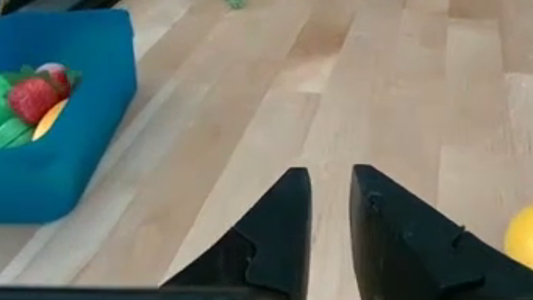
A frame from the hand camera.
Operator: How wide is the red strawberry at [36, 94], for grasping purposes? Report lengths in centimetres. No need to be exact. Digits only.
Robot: 3
